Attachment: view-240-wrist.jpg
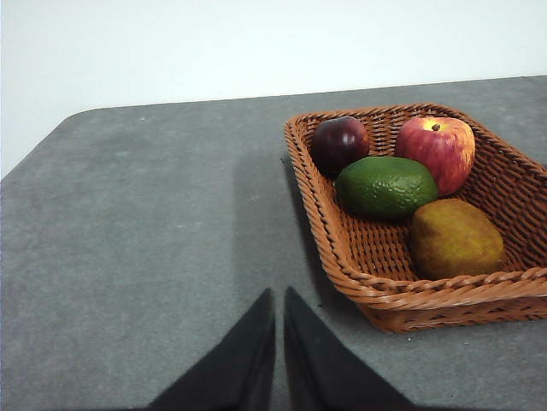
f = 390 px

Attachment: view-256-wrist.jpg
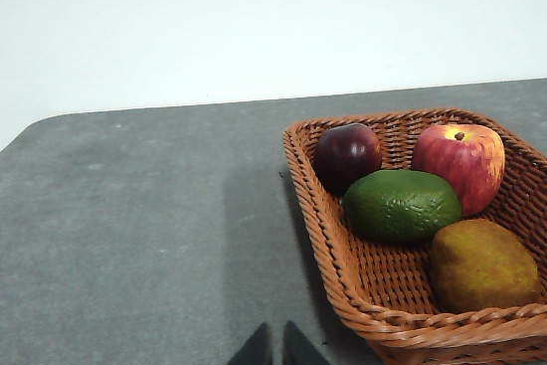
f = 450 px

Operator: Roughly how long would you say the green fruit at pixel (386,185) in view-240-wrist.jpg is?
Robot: Around 0.085 m long.
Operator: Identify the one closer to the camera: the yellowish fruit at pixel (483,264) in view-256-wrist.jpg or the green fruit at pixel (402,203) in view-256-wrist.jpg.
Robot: I'd say the yellowish fruit.
